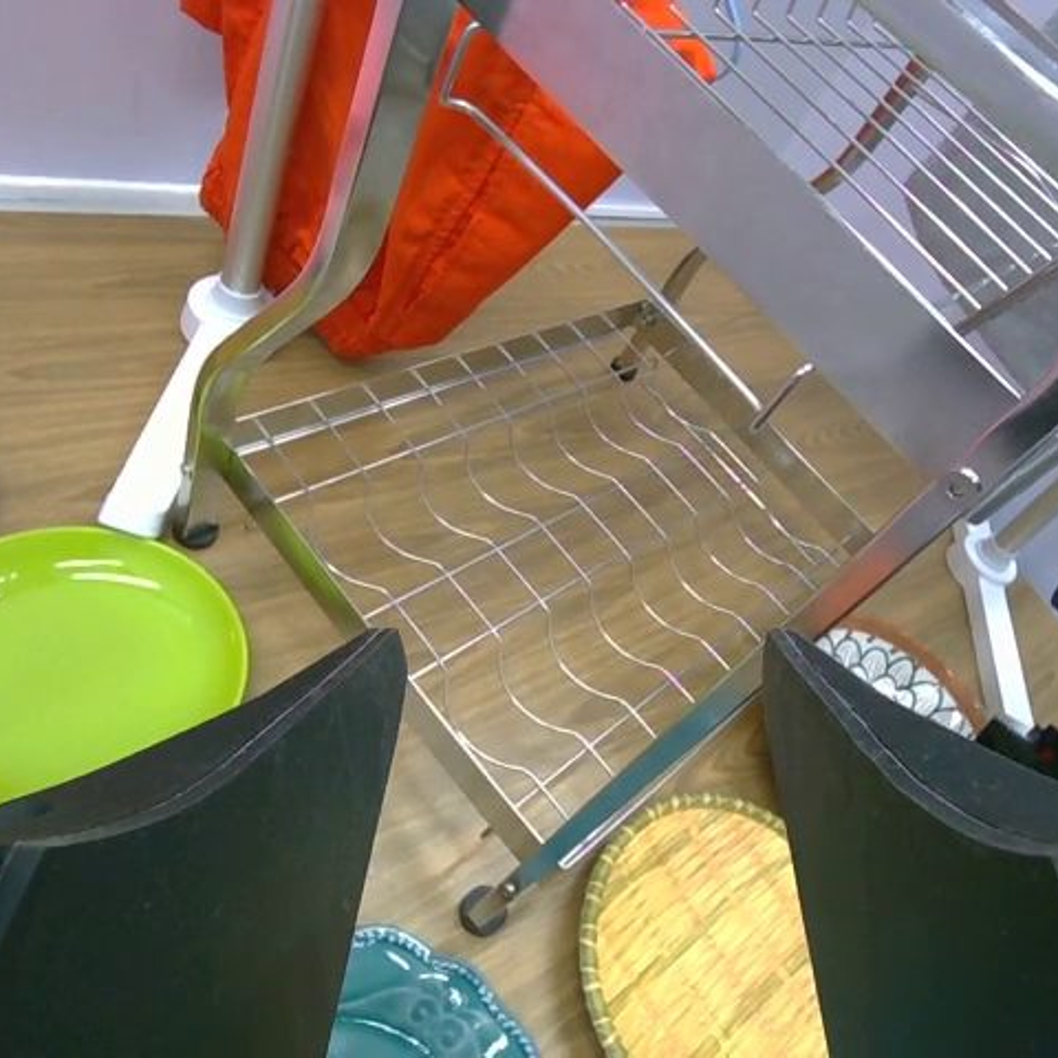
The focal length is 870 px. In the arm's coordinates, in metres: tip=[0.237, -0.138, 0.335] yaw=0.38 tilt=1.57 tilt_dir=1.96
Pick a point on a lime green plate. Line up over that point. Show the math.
Lime green plate: at (65, 649)
Where the gripper would land: (285, 1013)
Error right in the picture ≈ -0.141 m
Error up in the picture ≈ 0.146 m
Picture right, in the arm's axes = (cos(yaw), sin(yaw)) = (cos(0.38), sin(0.38)) = (0.929, 0.371)
Picture up, in the arm's axes = (-sin(yaw), cos(yaw)) = (-0.371, 0.929)
Move = error right · picture right + error up · picture up = -0.141 · (0.929, 0.371) + 0.146 · (-0.371, 0.929) = (-0.185, 0.083) m
New position = tip + move = (0.237, -0.138) + (-0.185, 0.083) = (0.052, -0.055) m
Length of the move = √((-0.185)² + 0.083²) = 0.203 m
Lined up before moving (within 0.02 m)? 0.203 ≥ 0.02, so no
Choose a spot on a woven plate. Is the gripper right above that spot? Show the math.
Woven plate: at (695, 964)
Where the gripper would land: (285, 1013)
Error right in the picture ≈ 0.201 m
Error up in the picture ≈ 0.040 m
Picture right, in the arm's axes = (cos(yaw), sin(yaw)) = (cos(0.38), sin(0.38)) = (0.929, 0.371)
Picture up, in the arm's axes = (-sin(yaw), cos(yaw)) = (-0.371, 0.929)
Move = error right · picture right + error up · picture up = 0.201 · (0.929, 0.371) + 0.040 · (-0.371, 0.929) = (0.172, 0.112) m
New position = tip + move = (0.237, -0.138) + (0.172, 0.112) = (0.409, -0.026) m
Length of the move = √(0.172² + 0.112²) = 0.205 m
Lined up (within 0.02 m)? 0.205 ≥ 0.02, so no
